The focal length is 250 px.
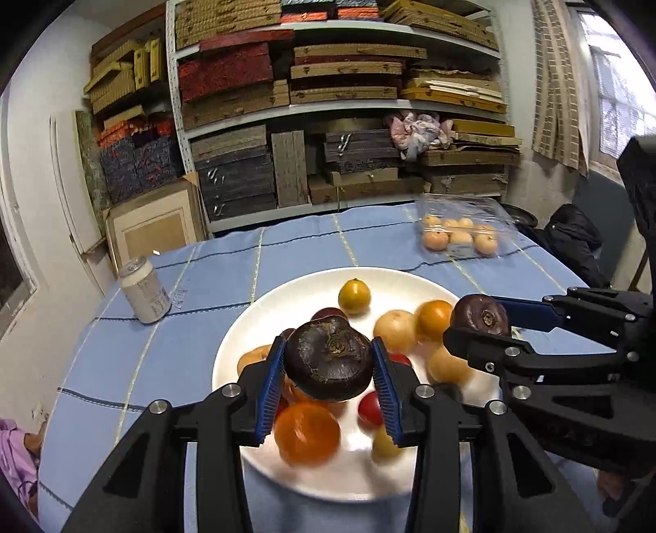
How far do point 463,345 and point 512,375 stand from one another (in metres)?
0.042

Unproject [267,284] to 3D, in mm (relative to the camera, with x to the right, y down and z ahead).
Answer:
(-92, 8, 369)

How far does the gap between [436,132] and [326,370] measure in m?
1.364

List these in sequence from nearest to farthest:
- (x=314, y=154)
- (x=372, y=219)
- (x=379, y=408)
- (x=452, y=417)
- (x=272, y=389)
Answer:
(x=452, y=417)
(x=272, y=389)
(x=379, y=408)
(x=372, y=219)
(x=314, y=154)

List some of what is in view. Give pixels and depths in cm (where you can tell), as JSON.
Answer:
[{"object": "dark chair", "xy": [574, 246]}, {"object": "white plate", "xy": [394, 283], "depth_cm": 29.5}, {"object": "drink can", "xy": [144, 295], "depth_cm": 28.8}, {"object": "dark brown round fruit", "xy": [328, 361], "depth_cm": 10.2}]

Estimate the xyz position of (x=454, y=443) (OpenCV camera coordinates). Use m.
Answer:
(0.034, 0.044, 0.051)

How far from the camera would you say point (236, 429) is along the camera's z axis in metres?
0.062

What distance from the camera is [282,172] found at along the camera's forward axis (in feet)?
3.863

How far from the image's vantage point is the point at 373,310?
0.942 ft

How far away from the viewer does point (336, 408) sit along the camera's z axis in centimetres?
19.3

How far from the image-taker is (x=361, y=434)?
170 millimetres

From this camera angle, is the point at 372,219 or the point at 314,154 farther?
the point at 314,154

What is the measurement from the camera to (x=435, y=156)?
107.5cm

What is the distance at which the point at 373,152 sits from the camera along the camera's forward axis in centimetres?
115.4

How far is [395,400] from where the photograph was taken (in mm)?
77

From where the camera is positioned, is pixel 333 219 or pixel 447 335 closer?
pixel 447 335

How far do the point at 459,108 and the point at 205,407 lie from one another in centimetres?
156.8

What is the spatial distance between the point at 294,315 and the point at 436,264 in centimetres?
22.9
